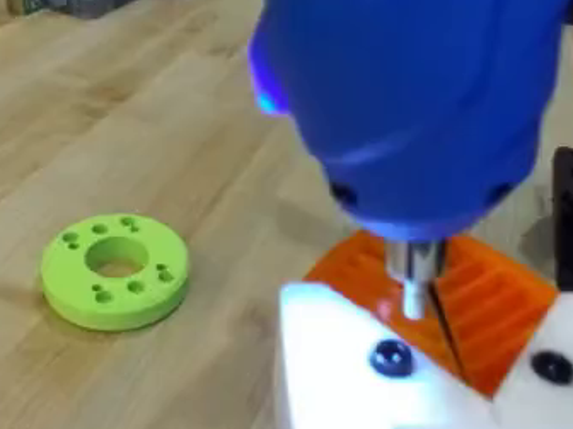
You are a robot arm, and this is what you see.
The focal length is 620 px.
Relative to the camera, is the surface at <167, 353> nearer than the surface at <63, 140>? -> Yes
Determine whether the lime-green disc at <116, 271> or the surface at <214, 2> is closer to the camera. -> The lime-green disc at <116, 271>
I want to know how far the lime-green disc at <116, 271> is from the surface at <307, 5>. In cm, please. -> 32.6cm
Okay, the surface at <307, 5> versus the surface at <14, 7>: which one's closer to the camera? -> The surface at <307, 5>
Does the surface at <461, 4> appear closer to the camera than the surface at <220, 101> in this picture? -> Yes
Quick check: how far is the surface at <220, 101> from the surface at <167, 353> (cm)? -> 30.0cm
